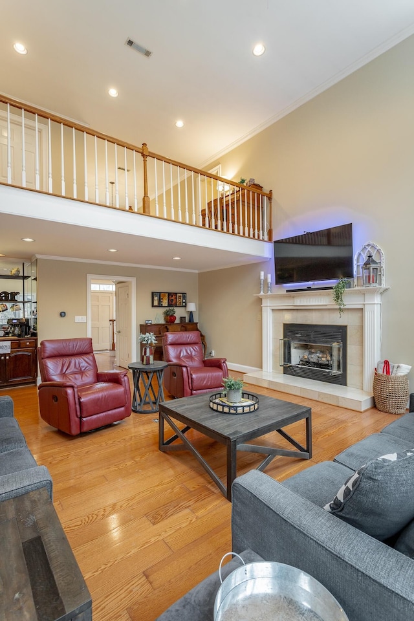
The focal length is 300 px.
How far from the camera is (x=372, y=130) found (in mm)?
4449

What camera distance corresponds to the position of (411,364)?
411 cm

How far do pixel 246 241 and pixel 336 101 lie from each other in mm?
2616

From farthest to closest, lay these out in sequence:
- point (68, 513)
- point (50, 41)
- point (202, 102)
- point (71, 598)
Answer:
1. point (202, 102)
2. point (50, 41)
3. point (68, 513)
4. point (71, 598)

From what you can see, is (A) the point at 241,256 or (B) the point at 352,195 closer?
(B) the point at 352,195

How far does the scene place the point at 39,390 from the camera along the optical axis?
3.49m

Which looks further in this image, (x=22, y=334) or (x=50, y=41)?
(x=22, y=334)

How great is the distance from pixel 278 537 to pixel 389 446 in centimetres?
133

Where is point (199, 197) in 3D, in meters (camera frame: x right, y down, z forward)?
(-0.12, -1.88, 5.02)

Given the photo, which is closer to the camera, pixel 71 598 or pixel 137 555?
pixel 71 598

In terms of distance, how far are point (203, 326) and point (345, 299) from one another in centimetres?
392

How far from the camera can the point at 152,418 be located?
3824 mm

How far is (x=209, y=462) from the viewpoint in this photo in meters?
2.70

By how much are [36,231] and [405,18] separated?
18.2 ft

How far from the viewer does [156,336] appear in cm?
702

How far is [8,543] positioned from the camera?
0.99 m

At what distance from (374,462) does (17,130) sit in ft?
23.0

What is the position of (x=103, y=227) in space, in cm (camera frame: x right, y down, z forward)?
(-132, -106, 386)

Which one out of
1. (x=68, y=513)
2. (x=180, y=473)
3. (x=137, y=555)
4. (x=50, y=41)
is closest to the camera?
(x=137, y=555)

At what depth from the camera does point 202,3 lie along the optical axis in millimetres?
3703

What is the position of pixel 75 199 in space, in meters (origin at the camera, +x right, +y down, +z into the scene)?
(-1.59, -1.34, 3.63)

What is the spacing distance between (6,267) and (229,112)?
543 cm

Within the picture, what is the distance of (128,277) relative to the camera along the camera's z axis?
696 cm
